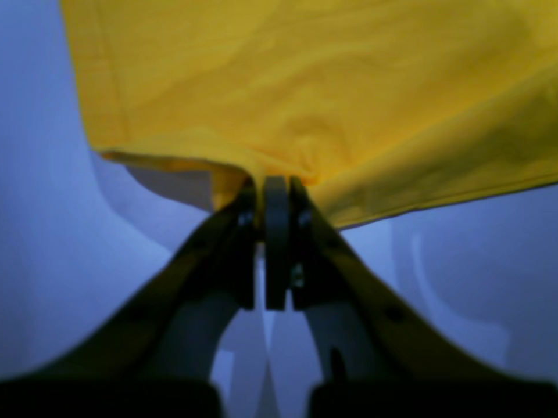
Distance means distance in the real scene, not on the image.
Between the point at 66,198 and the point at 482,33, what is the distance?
246 millimetres

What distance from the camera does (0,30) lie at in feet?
0.590

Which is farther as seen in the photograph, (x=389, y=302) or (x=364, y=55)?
(x=364, y=55)

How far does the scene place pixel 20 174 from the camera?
0.540 feet

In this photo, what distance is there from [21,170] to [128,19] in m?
0.106

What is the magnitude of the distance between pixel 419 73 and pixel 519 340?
14.6cm

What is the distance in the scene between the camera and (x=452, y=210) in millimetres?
163

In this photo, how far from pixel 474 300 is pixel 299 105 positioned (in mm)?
133

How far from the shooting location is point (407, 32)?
0.594 feet

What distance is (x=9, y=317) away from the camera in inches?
6.02

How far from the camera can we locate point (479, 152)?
164 mm

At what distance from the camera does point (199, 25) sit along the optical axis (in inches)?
7.27

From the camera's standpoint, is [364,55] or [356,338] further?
[364,55]

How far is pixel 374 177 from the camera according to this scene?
0.158m

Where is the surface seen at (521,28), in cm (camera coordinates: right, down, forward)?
(13.9, -10.4, 18.3)

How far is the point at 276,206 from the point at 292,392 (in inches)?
3.92

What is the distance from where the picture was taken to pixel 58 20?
181mm

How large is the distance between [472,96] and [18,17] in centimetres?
26.8

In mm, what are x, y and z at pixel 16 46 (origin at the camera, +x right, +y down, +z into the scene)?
(-153, -94, 178)

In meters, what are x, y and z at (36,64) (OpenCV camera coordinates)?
(-0.138, -0.083, 0.175)

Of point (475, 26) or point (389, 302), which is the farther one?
point (475, 26)
